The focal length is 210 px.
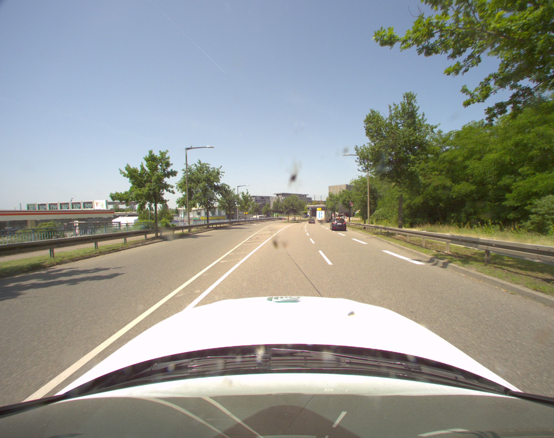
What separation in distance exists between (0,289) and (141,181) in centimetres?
1160

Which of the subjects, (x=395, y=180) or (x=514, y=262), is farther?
(x=395, y=180)

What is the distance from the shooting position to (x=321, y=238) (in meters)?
15.5

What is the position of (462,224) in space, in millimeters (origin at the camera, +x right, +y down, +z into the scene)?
(14923, 517, 17019)

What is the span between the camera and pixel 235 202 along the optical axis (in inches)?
1592

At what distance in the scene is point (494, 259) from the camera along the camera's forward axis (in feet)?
21.9

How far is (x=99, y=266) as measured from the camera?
22.6 ft

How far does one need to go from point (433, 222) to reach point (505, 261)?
18110 millimetres

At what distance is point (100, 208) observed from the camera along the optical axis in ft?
77.5

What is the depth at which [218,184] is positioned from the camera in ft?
93.0

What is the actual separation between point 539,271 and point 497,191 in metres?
15.2

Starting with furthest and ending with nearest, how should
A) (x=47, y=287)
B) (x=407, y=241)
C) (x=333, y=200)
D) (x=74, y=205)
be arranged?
(x=333, y=200) > (x=74, y=205) > (x=407, y=241) > (x=47, y=287)

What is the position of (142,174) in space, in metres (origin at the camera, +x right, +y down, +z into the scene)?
(-10.15, -3.14, 15.15)

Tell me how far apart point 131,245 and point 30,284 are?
6497 millimetres

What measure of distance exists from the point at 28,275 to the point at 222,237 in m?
11.4

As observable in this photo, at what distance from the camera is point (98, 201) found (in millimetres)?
23652

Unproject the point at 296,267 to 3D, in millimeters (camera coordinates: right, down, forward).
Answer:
(489, 1539, 6492)

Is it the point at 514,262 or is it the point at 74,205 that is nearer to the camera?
the point at 514,262

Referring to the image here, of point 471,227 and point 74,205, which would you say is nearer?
point 471,227

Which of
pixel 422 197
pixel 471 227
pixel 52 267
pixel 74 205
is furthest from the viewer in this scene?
pixel 74 205

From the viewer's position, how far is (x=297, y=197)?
239 feet

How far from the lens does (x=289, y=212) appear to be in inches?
2577

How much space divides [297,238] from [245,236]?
4.63m
